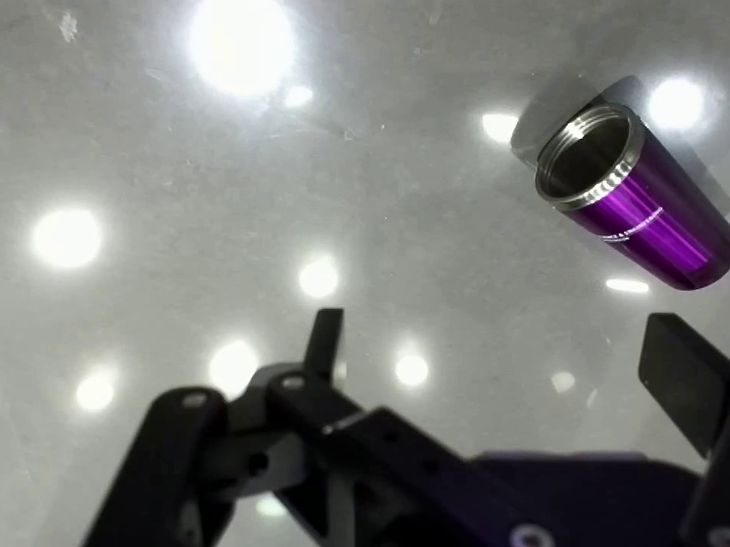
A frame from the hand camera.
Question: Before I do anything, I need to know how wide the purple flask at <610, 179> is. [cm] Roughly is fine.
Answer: 7 cm.

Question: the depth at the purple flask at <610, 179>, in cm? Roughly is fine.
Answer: 37 cm.

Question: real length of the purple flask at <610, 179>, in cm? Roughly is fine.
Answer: 17 cm.

